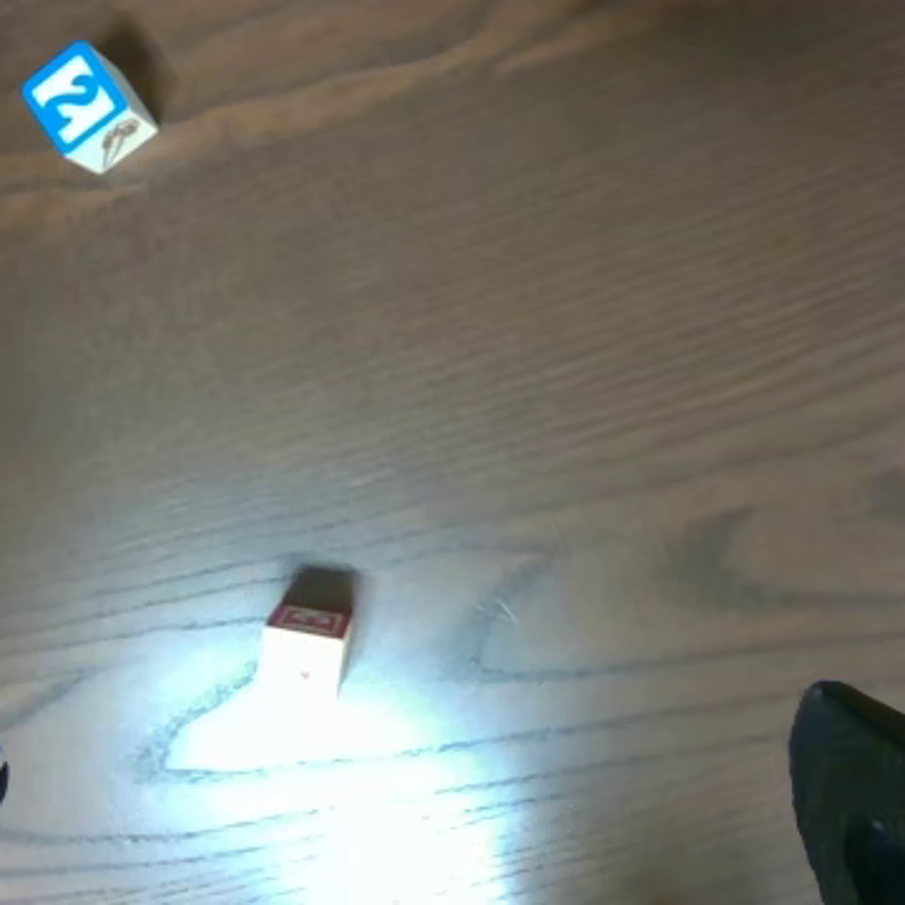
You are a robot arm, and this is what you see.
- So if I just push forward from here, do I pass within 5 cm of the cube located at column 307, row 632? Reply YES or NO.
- NO
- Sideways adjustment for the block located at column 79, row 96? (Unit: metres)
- 0.106 m to the left
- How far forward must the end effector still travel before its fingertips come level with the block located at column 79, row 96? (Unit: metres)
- about 0.234 m
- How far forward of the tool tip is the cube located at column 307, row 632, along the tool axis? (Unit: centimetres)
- about 17.2 cm
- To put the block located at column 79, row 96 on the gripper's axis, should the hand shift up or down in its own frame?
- up
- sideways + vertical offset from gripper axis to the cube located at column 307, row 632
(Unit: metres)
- 0.028 m to the left / 0.114 m down
